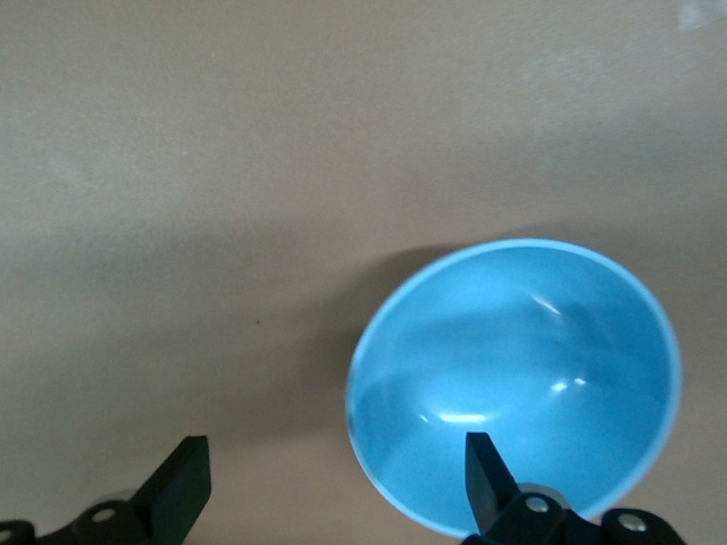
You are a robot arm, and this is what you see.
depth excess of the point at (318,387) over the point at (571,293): 3.4 centimetres
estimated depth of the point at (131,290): 22.0 centimetres
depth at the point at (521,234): 21.8 centimetres
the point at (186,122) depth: 20.2 centimetres
